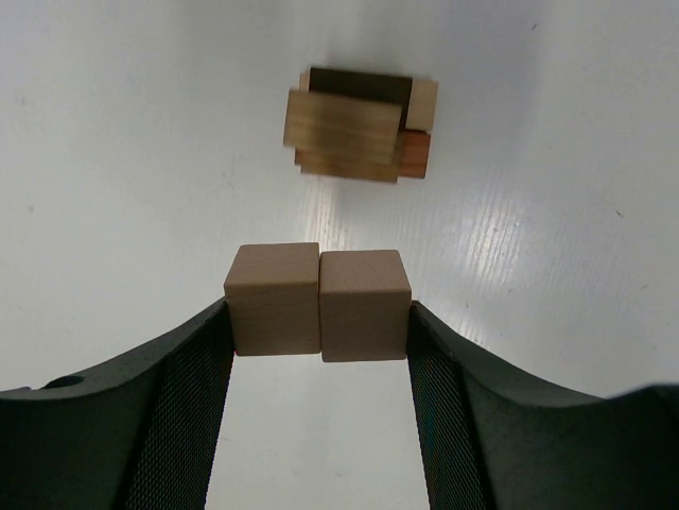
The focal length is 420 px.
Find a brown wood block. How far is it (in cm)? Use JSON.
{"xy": [347, 128], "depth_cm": 21.5}
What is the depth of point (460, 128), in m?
0.278
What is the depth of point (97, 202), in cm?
32.2
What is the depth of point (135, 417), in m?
0.075
